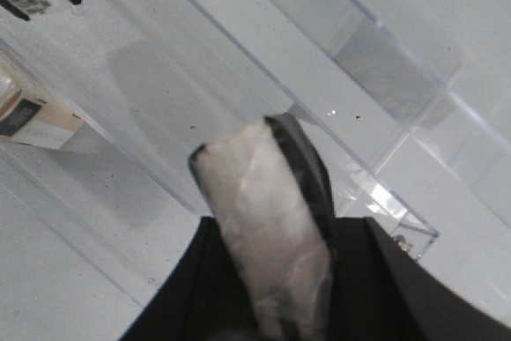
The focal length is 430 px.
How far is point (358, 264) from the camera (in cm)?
9.5
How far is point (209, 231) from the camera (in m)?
0.108
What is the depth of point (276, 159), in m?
0.096
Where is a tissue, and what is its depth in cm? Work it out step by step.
Position in the image: (265, 207)
Edges: (240, 127), (325, 325)
Span in pixels = √((325 − 240)² + (325 − 127)²) = 215 px
Actual span ≈ 4.6 cm
Distance = focal length × actual span ÷ span in pixels = 430 × 4.6 ÷ 215 = 9.2 cm
